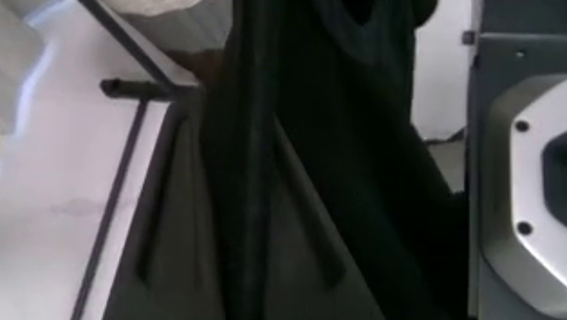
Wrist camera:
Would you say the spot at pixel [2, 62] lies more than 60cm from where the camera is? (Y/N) Y
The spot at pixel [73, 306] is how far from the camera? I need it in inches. 46.5in, roughly.
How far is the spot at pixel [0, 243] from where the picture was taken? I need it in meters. 1.275m from the camera.
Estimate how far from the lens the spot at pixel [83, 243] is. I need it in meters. The camera is 1.234m from the spot at pixel [83, 243].
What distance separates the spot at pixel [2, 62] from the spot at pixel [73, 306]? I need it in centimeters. I'd say 59.5cm.
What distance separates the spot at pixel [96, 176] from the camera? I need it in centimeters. About 129.2cm from the camera.
